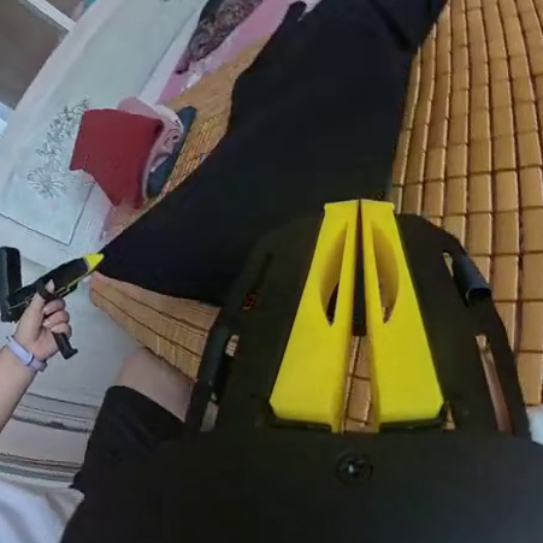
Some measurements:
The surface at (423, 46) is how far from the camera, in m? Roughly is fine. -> approx. 0.32 m
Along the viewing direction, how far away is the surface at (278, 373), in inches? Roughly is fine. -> approx. 3 in
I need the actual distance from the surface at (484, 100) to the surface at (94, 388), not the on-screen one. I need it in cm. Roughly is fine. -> approx. 162 cm
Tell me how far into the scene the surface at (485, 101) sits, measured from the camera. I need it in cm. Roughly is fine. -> approx. 24 cm
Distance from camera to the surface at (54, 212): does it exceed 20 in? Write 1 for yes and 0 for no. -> 1
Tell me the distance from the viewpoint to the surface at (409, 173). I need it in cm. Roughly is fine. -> approx. 29 cm
